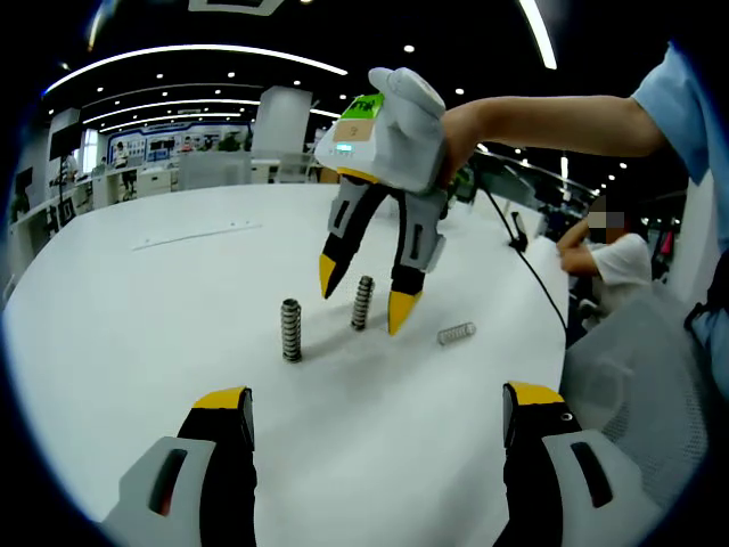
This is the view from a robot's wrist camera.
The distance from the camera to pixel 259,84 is 3.648 meters.
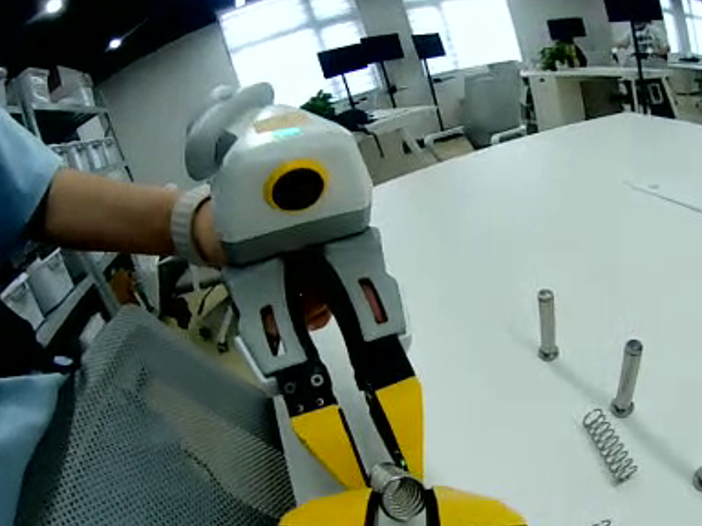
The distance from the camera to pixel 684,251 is 0.312 meters.
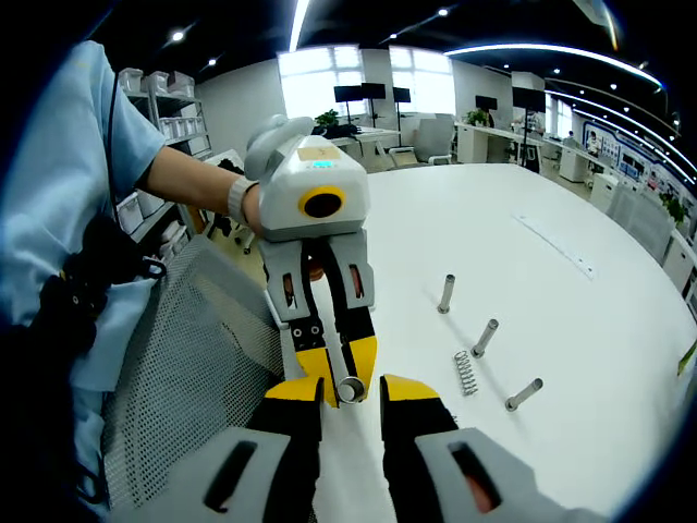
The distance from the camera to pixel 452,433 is 0.056 meters.
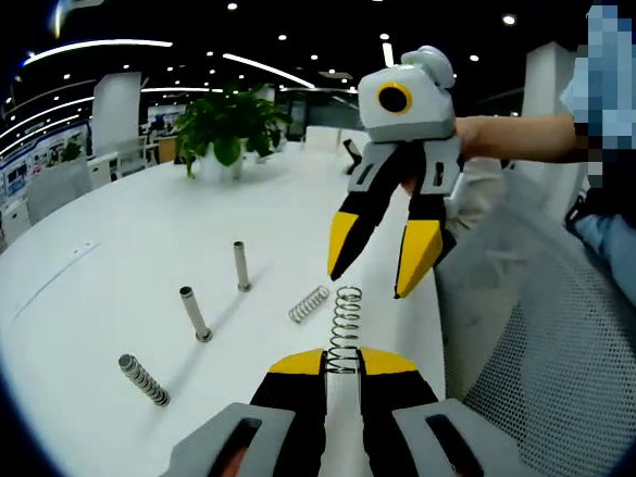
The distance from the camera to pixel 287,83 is 5.244 meters.
